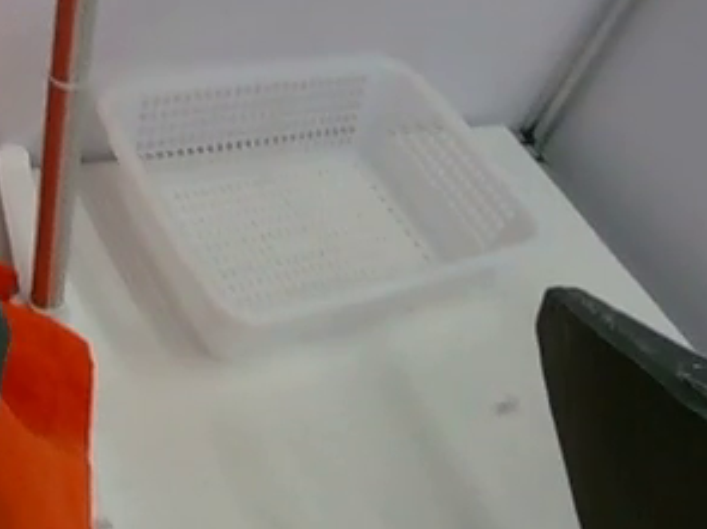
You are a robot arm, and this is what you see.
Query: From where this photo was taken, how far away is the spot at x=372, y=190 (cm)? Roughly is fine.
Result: 95 cm
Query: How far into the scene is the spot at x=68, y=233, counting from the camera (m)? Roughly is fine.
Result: 0.61 m
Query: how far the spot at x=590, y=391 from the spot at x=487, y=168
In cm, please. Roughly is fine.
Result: 76 cm
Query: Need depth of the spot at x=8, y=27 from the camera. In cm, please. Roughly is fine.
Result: 68 cm
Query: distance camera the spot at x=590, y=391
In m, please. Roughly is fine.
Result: 0.13 m
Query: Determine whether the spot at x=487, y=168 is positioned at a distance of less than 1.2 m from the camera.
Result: yes
